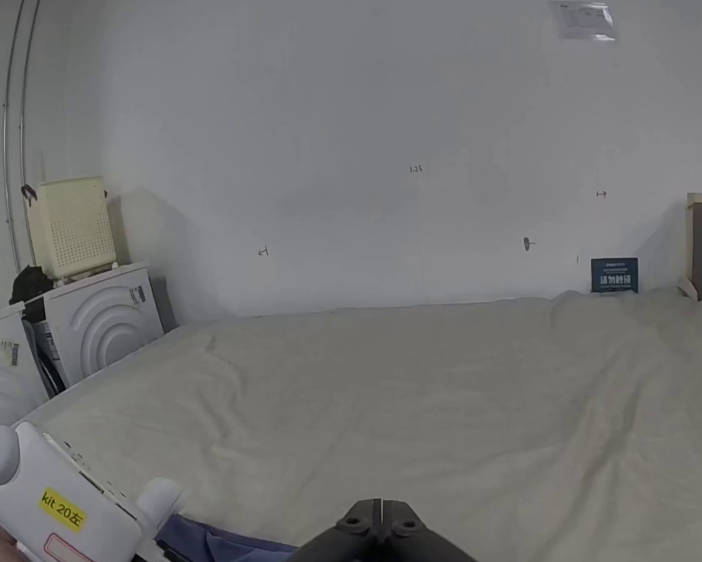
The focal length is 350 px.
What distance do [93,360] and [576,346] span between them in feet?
5.230

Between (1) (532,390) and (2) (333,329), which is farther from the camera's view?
(2) (333,329)

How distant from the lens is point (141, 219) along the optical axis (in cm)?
164.8

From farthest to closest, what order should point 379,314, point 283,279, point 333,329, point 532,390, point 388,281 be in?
point 283,279
point 388,281
point 379,314
point 333,329
point 532,390

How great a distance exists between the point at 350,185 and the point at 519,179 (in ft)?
1.883

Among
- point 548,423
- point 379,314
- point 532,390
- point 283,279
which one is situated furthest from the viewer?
point 283,279

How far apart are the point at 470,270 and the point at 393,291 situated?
282mm

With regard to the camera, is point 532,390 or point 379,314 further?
point 379,314

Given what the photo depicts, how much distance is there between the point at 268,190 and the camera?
4.479 ft

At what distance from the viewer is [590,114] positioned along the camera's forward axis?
0.918 m

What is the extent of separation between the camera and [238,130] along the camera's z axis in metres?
1.362

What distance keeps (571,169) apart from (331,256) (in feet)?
2.926

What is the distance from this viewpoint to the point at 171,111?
146.4 cm

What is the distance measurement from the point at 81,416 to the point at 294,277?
90.8cm

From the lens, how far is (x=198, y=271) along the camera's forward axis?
1.570 meters

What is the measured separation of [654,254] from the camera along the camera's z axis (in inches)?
35.84

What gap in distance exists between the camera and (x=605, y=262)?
0.986 meters

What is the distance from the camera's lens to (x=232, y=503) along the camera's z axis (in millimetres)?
365

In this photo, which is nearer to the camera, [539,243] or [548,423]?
[548,423]

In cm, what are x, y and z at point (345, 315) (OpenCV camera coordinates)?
(-2.0, 11.2, 117.0)

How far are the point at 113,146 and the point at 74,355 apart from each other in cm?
119.8

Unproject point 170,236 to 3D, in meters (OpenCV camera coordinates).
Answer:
(-0.871, -0.241, 1.593)

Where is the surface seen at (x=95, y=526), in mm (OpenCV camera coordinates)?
(-157, 133, 138)
